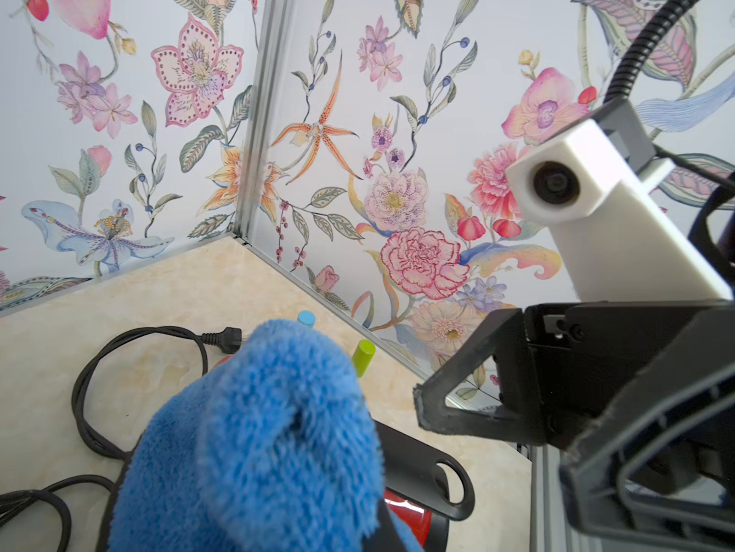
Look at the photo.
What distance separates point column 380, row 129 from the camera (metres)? 0.541 metres
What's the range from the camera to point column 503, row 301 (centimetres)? 55.4 centimetres
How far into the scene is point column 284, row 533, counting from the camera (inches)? 1.7 inches
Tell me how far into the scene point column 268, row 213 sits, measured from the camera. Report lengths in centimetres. 71.1 centimetres
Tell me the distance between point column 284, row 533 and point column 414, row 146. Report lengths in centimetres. 54.7 centimetres
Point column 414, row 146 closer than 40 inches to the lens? Yes
